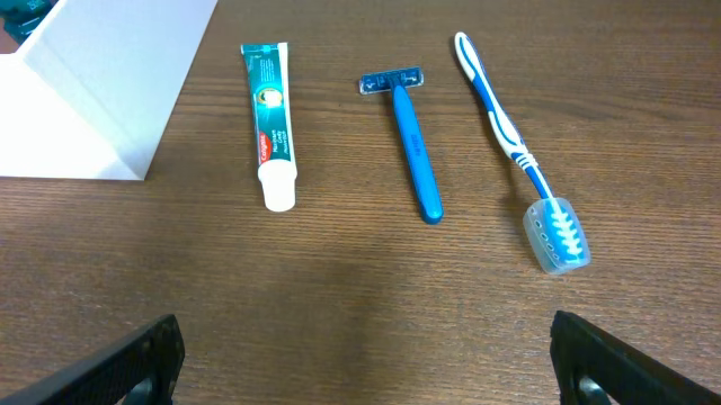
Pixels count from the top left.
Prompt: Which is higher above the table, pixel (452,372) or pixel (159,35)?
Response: Pixel (159,35).

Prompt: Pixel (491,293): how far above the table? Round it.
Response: 0cm.

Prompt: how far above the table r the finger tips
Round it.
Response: 9cm.

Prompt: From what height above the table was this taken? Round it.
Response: 19cm.

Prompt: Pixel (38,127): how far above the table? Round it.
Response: 5cm.

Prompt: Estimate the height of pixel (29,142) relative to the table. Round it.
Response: 4cm.

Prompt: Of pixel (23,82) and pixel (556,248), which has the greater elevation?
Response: Pixel (23,82).

